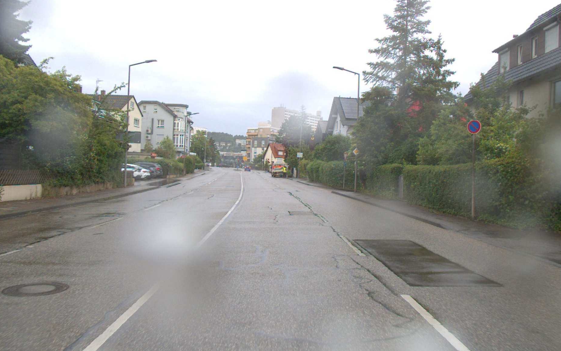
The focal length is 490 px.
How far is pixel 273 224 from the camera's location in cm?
1419

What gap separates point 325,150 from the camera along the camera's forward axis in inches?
1911

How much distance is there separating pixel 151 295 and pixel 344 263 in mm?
3510

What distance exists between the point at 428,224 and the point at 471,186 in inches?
89.6

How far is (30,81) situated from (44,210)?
20.8 ft

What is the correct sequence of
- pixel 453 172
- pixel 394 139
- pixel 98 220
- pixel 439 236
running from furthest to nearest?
pixel 394 139 > pixel 453 172 > pixel 98 220 > pixel 439 236

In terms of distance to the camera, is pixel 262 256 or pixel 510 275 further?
pixel 262 256

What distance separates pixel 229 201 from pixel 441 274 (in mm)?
17508

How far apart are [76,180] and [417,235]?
1945cm

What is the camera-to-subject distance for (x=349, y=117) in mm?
63471

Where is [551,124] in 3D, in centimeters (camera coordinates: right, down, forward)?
(725, -130, 1297)

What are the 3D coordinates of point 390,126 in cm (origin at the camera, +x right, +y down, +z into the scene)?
(708, -301, 3141)

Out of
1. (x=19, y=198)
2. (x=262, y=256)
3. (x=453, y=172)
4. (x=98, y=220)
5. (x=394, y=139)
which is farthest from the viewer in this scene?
(x=394, y=139)

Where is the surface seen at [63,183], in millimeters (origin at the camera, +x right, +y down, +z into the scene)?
(-10413, 378, 23661)

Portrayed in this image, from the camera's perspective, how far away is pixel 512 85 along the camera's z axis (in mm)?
21475

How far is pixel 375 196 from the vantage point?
28.1 meters

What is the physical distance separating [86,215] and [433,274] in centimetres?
1242

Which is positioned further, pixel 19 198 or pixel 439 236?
pixel 19 198

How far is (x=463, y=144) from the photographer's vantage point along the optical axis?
700 inches

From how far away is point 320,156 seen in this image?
5694cm

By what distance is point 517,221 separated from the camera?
13663mm

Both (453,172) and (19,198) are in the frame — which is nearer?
(453,172)

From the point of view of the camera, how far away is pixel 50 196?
22484mm
